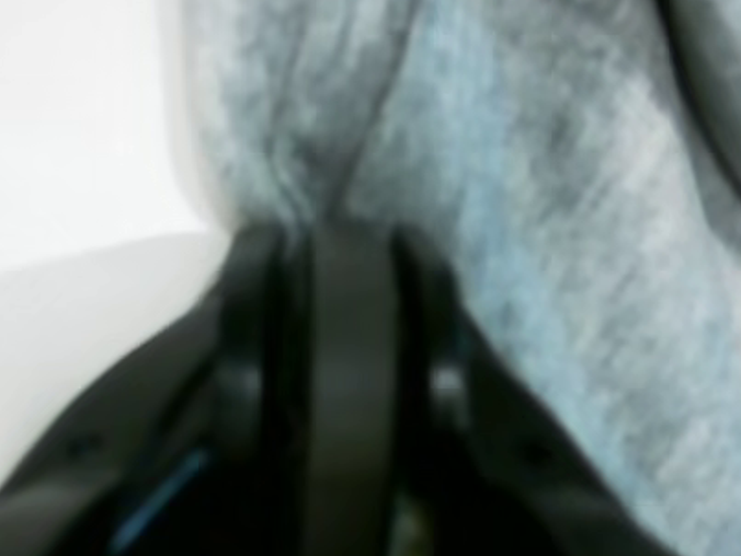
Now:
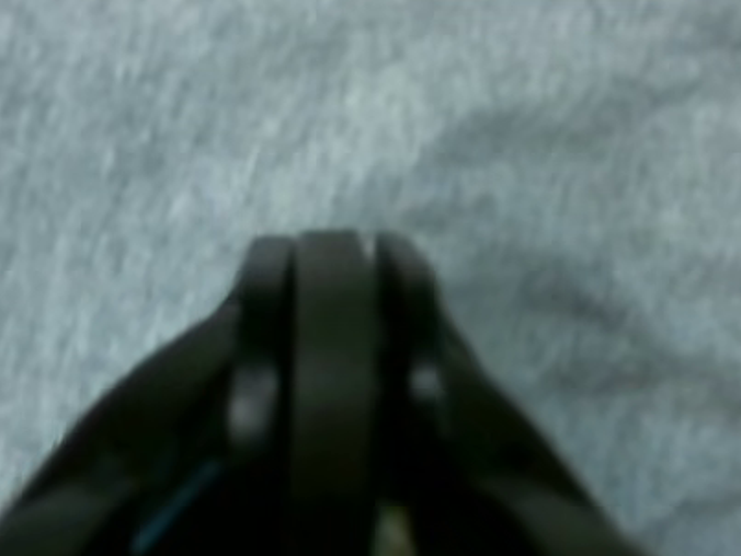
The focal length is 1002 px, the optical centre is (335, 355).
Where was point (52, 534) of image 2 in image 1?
on the gripper
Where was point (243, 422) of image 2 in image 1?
on the gripper
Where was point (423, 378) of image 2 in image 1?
on the gripper
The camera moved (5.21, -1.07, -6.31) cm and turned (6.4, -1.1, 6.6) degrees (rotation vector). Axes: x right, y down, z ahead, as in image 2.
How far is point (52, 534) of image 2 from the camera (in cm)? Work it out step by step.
Same point in image 1: it moves with the camera, so can't triangulate
Depth ~ 7.5 cm
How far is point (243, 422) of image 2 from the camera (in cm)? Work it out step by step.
Same point in image 1: it moves with the camera, so can't triangulate
Depth ~ 9.2 cm
